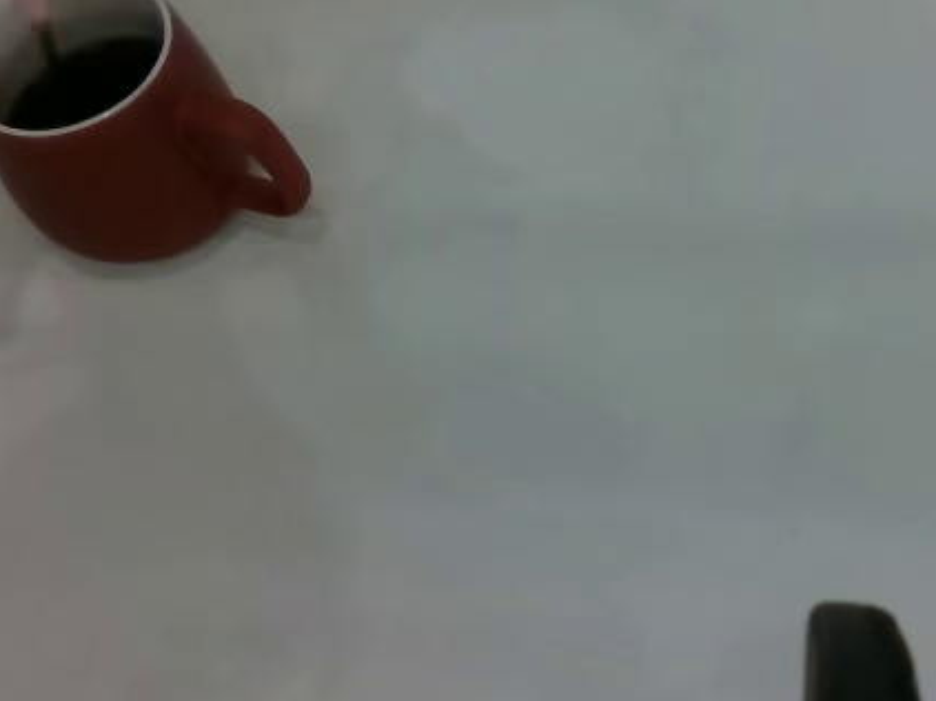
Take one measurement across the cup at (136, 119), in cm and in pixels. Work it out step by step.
Real span ≈ 9.7 cm
Endpoints: (26, 215), (207, 58)
Span in pixels = sqrt((207 - 26)^2 + (215 - 58)^2) = 240 px
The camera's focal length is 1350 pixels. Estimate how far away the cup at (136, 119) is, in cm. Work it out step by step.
Depth = focal length * real span / span in pixels = 1350 * 9.7 / 240 = 54.6 cm
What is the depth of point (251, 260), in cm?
57.2
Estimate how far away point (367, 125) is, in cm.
60.5
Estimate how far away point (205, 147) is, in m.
0.54
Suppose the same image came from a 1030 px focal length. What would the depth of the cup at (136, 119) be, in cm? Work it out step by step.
Depth = focal length * real span / span in pixels = 1030 * 9.7 / 240 = 41.6 cm
